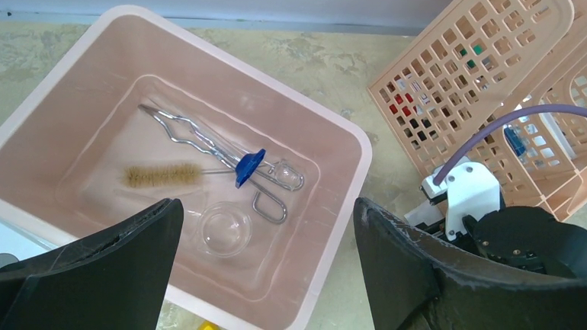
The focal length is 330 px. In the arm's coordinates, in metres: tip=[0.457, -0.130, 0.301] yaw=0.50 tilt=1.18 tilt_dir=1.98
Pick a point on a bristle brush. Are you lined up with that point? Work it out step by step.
Bristle brush: pixel (177, 174)
Going straight down, the gripper lands at: (225, 244)
Gap right in the picture ≈ -0.065 m
Gap up in the picture ≈ 0.083 m
Picture right, in the arm's axes = (cos(yaw), sin(yaw)) = (cos(0.50), sin(0.50)) = (0.878, 0.479)
Picture up, in the arm's axes = (-sin(yaw), cos(yaw)) = (-0.479, 0.878)
Move = gap right × picture right + gap up × picture up = -0.065 × (0.878, 0.479) + 0.083 × (-0.479, 0.878) = (-0.097, 0.042) m
New position = tip + move = (0.457, -0.130) + (-0.097, 0.042) = (0.360, -0.088) m
Distance to move = √((-0.097)² + 0.042²) = 0.106 m
Lined up (within 0.02 m)? 0.106 ≥ 0.02, so no
